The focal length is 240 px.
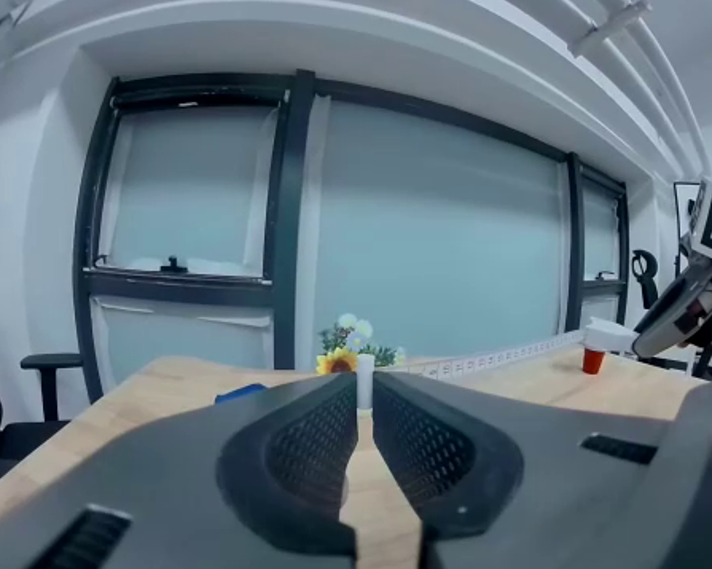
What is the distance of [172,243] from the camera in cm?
82.2

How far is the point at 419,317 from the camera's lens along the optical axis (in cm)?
106.0

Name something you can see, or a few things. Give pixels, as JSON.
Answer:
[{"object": "tape", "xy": [500, 357]}]

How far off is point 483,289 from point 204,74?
63.35 inches

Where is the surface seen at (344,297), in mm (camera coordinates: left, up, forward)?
(46, -53, 984)

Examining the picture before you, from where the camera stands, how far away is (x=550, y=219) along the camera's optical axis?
3.889 feet

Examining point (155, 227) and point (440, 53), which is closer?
point (440, 53)

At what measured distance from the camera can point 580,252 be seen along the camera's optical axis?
117.8cm

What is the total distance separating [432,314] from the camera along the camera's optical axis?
42.18 inches

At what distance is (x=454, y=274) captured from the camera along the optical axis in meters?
1.073

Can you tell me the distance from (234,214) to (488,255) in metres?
1.175

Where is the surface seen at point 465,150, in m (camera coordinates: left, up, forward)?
(-0.547, 0.658, 1.006)

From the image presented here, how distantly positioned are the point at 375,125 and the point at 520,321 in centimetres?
129.3

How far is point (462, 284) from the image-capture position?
1088 millimetres

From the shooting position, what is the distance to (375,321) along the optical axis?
102.0cm

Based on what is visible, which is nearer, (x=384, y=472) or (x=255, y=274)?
(x=384, y=472)

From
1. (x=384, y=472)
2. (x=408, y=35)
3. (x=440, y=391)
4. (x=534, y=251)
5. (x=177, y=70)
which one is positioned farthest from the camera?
(x=534, y=251)

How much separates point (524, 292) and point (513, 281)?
0.406 ft
